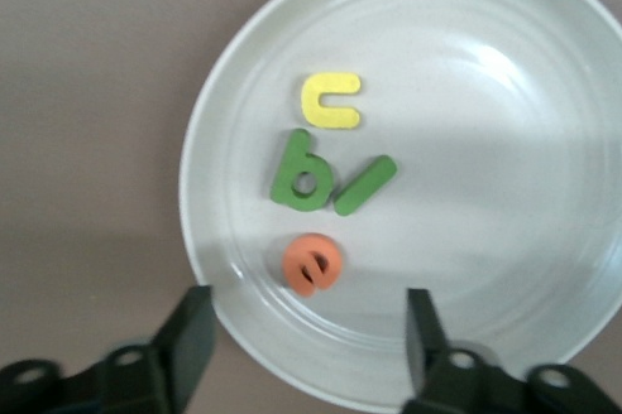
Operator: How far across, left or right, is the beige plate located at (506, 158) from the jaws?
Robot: Right 3.3 in
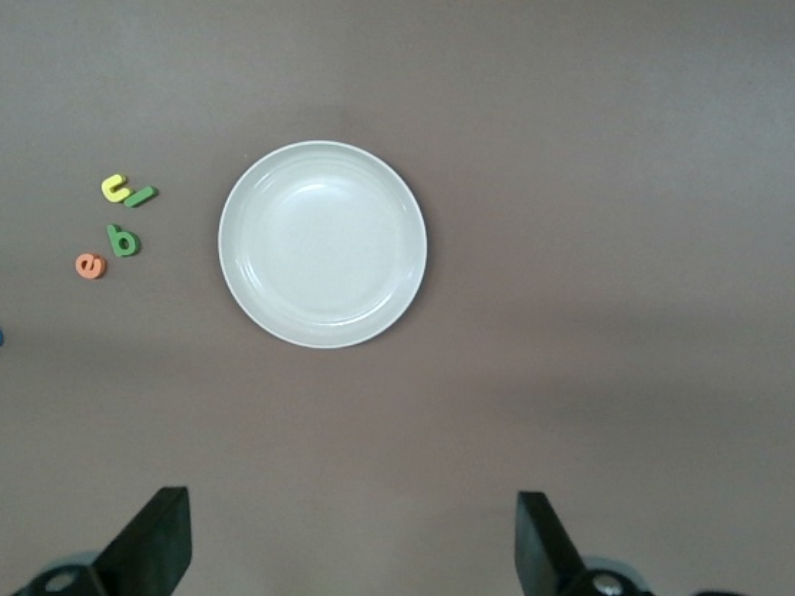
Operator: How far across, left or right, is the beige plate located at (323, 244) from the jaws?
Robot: Left 2.2 in
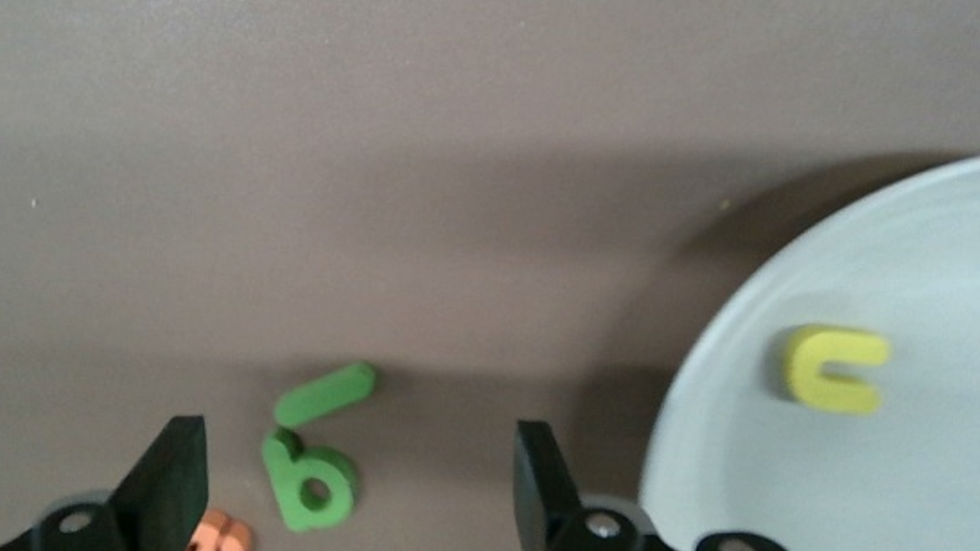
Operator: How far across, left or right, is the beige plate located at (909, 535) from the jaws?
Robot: Right 6.3 in
